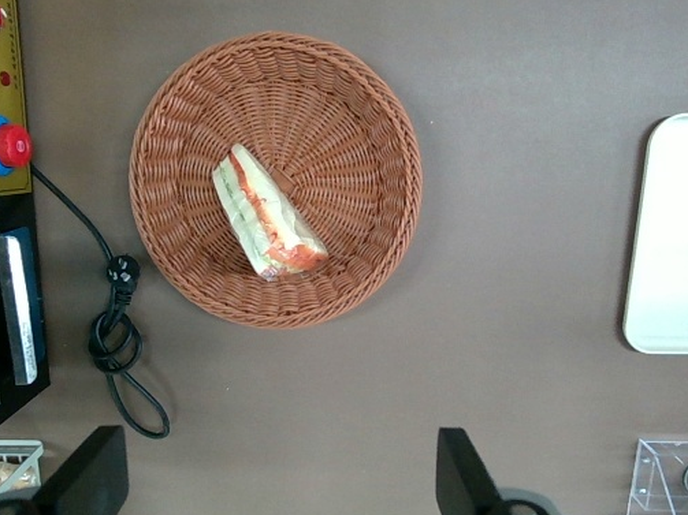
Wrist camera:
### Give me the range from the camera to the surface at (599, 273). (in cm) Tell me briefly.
60.3 cm, roughly.

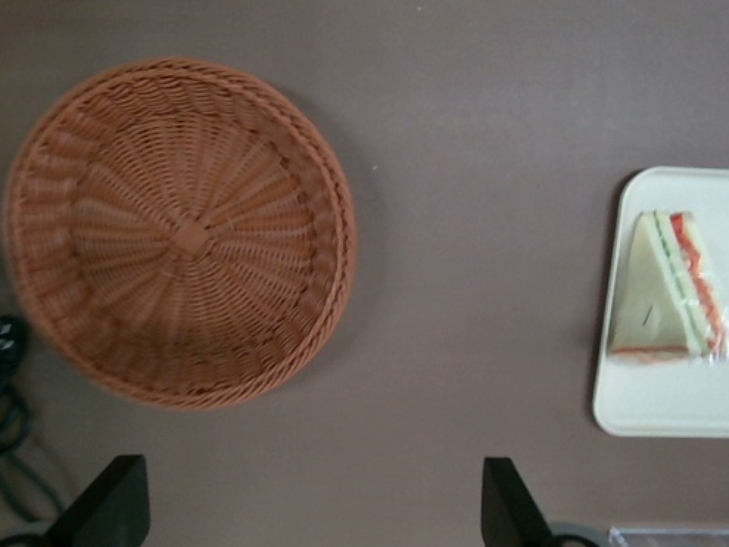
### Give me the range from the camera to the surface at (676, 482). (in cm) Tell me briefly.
59.5 cm, roughly.

